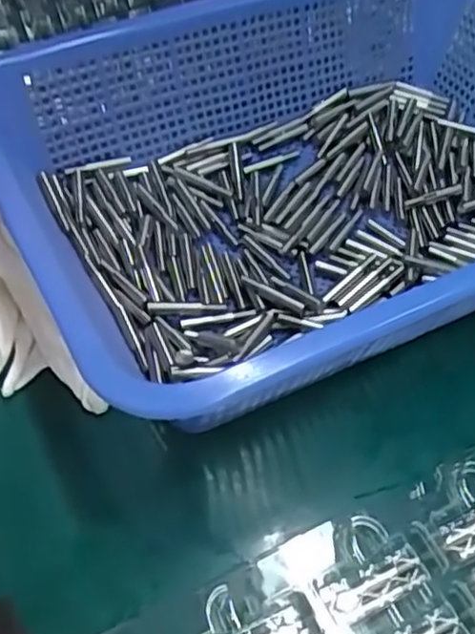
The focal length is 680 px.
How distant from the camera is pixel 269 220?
0.435 m

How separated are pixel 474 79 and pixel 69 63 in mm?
287

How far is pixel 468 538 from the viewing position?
0.299 metres

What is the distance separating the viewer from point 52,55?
0.421 meters

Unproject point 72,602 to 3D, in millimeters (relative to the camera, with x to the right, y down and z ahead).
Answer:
(-72, 124, 294)

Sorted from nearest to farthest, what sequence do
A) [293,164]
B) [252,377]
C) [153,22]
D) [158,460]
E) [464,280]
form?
[252,377] → [464,280] → [158,460] → [153,22] → [293,164]

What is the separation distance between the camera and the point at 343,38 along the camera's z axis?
49.9 centimetres

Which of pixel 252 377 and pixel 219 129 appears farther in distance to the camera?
pixel 219 129

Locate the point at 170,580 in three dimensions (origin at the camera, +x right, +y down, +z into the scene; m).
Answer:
(-0.030, 0.119, 0.302)

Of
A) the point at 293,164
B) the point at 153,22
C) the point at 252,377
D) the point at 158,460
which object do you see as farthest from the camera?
the point at 293,164

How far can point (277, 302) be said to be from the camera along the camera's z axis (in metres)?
0.386

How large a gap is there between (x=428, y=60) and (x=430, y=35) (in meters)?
0.017

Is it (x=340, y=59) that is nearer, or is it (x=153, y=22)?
(x=153, y=22)

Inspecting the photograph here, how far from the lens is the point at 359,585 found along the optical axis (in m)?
0.285

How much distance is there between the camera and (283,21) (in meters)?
0.466

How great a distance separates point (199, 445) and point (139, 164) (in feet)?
0.702

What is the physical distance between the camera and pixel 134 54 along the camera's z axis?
1.420ft

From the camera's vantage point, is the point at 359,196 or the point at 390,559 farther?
the point at 359,196

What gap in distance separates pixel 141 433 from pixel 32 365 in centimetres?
6.9

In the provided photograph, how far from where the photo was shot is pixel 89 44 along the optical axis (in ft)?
1.394

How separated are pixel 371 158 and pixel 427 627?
0.310 metres

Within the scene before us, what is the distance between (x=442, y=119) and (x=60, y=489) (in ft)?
1.183

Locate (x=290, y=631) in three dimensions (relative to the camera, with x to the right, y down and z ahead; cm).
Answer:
(2.2, 13.2, 27.4)
